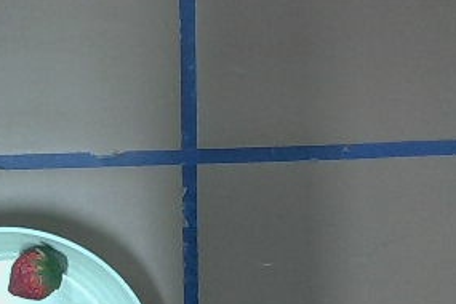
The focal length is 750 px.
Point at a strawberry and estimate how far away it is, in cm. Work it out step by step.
Pixel: (37, 271)
Edges: (27, 298), (47, 246)
Size in pixels = √((47 - 27)² + (298 - 246)²) = 56 px
True size ≈ 3.4 cm
Depth = focal length × true size / size in pixels = 750 × 3.4 / 56 = 45.5 cm
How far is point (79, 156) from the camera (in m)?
0.483
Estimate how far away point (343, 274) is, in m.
0.492
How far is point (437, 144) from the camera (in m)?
0.477
